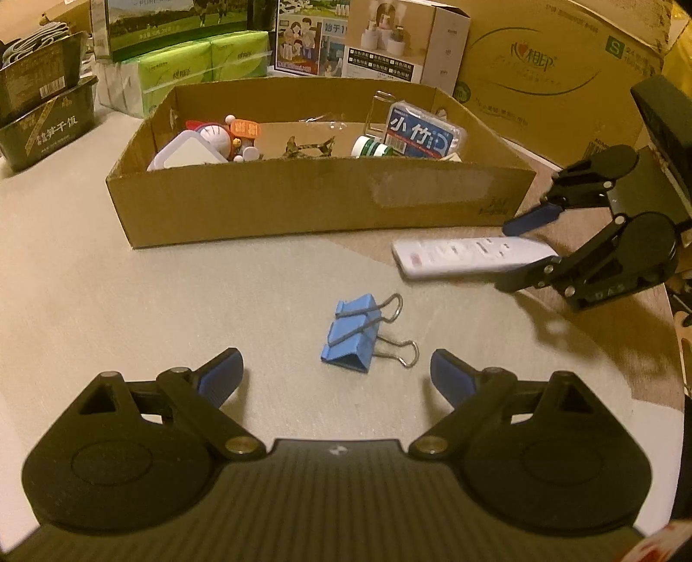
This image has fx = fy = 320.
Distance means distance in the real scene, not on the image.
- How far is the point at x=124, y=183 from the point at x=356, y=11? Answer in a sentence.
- The point at x=124, y=183 and the point at x=356, y=11 sit about 38.6 cm from each other.
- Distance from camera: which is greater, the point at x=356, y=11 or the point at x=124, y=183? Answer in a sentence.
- Between the point at x=124, y=183 and the point at x=356, y=11, the one that lies farther from the camera is the point at x=356, y=11.
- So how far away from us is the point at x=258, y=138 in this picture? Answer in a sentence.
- Looking through the camera, the point at x=258, y=138 is about 33.5 cm away.
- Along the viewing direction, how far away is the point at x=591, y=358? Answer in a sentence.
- The range from the camera to the point at x=591, y=358 is 19.0 cm.
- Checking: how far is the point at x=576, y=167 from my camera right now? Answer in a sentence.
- The depth of the point at x=576, y=167 is 20.0 cm.
